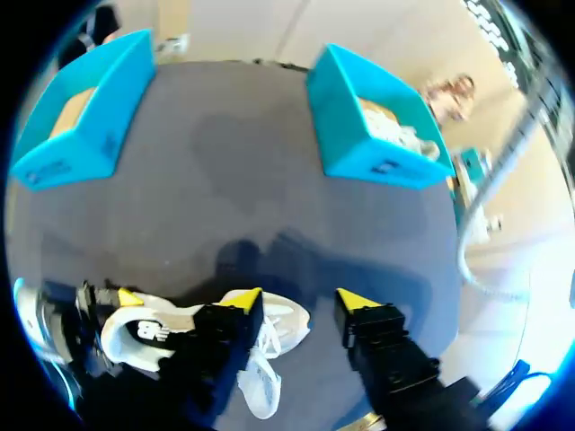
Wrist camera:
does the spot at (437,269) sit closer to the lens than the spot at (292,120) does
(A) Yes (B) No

(B)

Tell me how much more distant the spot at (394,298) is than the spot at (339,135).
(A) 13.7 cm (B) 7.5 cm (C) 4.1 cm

(B)

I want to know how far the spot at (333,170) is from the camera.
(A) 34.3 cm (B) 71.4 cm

(A)

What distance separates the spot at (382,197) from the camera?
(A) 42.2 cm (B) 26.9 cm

(A)

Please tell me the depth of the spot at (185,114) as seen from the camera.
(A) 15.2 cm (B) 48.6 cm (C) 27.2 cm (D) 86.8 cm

(C)

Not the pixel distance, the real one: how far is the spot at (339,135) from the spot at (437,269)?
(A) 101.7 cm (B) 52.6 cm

(B)

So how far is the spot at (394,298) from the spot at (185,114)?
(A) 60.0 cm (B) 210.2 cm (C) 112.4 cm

(A)

